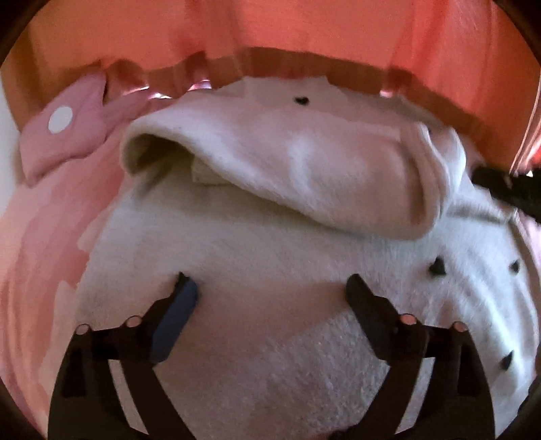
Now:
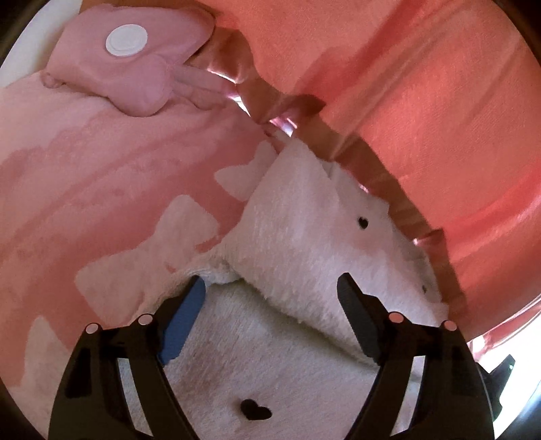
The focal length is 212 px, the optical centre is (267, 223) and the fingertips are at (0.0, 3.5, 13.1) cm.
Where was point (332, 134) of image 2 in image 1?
[225, 60]
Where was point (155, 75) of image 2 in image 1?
[91, 123]
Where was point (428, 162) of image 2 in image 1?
[314, 20]
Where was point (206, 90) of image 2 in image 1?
[131, 106]
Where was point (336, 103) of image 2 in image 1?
[205, 42]
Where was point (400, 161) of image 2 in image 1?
[294, 37]
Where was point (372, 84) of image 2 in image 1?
[211, 12]
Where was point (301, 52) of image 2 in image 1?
[157, 38]
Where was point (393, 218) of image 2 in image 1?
[338, 84]
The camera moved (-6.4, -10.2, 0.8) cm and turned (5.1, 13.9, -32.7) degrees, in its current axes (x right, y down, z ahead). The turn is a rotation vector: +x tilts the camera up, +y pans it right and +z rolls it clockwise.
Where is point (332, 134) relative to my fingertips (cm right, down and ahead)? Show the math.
Same point in image 1: (225, 60)
Lens distortion: too large to triangulate
Estimated depth ≈ 22.1 cm
Right of the camera ≈ 7.6 cm
Down from the camera ≈ -10.2 cm
From the fingertips = (right, down, depth) − fingertips = (7.6, -10.2, 22.1) − (0.0, 3.5, 13.1) = (7.6, -13.7, 9.0) cm
Between the fingers? no
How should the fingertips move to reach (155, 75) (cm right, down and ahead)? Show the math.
Same point in image 1: (91, 123)
Lens distortion: too large to triangulate
Estimated depth ≈ 14.9 cm
Right of the camera ≈ -11.0 cm
Down from the camera ≈ -14.5 cm
From the fingertips = (right, down, depth) − fingertips = (-11.0, -14.5, 14.9) − (0.0, 3.5, 13.1) = (-11.0, -18.0, 1.8) cm
Between the fingers? no
